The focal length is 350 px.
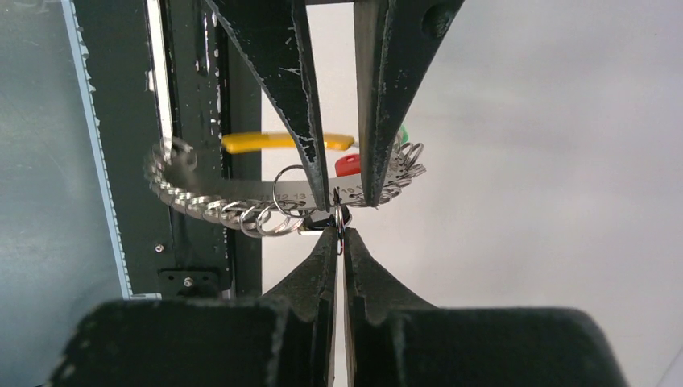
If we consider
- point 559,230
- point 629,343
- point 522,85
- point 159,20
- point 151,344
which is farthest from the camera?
point 629,343

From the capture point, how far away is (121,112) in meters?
0.34

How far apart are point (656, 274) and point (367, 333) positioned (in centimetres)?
66.9

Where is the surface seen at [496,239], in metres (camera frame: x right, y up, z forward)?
(0.201, -0.060, 0.457)

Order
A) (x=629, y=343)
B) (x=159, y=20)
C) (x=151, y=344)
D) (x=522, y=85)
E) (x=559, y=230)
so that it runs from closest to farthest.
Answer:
(x=151, y=344) → (x=159, y=20) → (x=522, y=85) → (x=559, y=230) → (x=629, y=343)

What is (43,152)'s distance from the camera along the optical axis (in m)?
0.35

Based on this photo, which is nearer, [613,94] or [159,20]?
[159,20]

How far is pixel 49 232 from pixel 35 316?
0.430 feet

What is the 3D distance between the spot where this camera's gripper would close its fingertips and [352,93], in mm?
242

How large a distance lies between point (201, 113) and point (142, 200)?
0.398ft

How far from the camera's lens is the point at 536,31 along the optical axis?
1.155ft

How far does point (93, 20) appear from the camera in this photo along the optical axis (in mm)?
304

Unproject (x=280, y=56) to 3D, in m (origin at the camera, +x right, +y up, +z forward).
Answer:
(-0.016, 0.034, 0.085)

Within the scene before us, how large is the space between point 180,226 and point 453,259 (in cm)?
34.3

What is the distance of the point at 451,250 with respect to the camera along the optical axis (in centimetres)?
45.7

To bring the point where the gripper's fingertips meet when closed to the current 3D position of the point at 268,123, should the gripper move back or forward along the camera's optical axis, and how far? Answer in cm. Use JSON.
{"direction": "forward", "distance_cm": 21.6}

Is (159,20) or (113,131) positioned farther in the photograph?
(113,131)

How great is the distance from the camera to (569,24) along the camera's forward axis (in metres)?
0.35

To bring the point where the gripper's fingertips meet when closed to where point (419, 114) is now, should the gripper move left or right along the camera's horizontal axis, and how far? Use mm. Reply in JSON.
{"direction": "right", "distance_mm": 83}

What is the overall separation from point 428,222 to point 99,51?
389mm

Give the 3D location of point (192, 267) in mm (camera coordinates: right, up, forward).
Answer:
(-188, -91, 425)

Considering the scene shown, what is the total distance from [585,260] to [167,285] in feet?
1.85

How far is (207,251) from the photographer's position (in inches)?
16.29

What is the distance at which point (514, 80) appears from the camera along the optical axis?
0.37 metres

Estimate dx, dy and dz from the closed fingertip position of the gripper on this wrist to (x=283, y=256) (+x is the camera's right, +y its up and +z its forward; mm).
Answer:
(-75, -62, 284)

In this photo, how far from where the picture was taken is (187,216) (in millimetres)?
392

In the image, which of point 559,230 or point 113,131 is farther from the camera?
point 559,230
